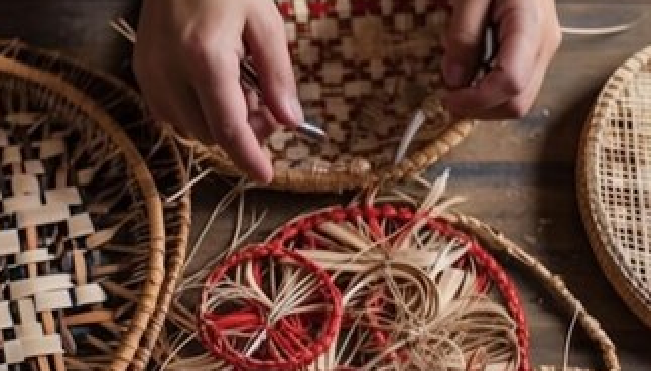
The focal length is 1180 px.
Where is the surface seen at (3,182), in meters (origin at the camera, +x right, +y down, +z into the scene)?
(-0.28, 0.00, 1.01)

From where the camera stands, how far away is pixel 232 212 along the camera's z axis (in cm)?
102

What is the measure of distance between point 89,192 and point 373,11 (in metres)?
0.30

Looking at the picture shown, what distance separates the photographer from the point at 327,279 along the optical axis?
3.19ft

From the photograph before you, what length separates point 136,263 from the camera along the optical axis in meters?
0.98

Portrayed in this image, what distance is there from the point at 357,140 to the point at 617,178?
0.23 metres

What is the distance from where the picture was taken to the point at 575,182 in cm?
104

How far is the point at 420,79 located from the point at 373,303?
0.69ft

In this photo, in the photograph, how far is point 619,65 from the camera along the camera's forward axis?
108 cm

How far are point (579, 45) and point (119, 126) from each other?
43 centimetres

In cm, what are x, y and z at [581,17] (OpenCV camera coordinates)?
(24, -16, 110)

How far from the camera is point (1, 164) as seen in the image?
1.01m

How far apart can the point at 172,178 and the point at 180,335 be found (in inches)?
5.4

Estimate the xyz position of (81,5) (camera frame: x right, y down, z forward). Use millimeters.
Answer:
(-226, -167, 1093)

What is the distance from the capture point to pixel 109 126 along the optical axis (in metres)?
1.00

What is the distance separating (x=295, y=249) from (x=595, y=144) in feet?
0.90

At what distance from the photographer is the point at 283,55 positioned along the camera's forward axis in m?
0.93

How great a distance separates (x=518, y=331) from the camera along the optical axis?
0.97m
